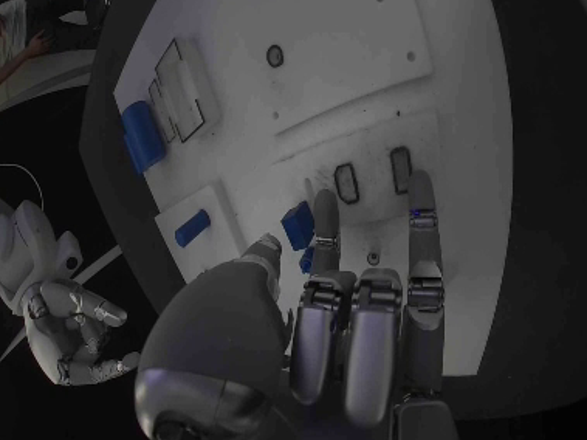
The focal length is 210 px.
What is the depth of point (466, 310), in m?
0.136
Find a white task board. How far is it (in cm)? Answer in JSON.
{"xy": [223, 240], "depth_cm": 22.3}
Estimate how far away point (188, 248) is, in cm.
26.4
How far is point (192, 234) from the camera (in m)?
0.199
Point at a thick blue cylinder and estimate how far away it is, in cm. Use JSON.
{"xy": [185, 234], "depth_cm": 19.0}
